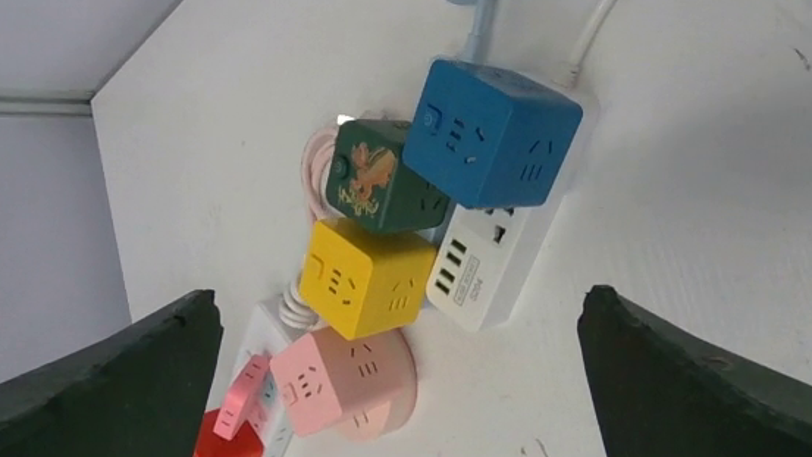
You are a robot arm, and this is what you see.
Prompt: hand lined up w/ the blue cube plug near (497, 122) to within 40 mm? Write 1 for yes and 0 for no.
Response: 0

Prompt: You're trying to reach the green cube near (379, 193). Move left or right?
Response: left

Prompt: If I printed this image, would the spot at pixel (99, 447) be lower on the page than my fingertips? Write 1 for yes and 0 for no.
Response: 1

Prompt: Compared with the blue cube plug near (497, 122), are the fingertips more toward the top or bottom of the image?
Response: bottom

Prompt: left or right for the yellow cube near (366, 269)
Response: left

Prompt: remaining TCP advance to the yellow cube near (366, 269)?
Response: 13.7 cm

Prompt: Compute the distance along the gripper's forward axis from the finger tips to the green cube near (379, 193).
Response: 16.3 cm

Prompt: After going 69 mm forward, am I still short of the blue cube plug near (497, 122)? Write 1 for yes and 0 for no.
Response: 1

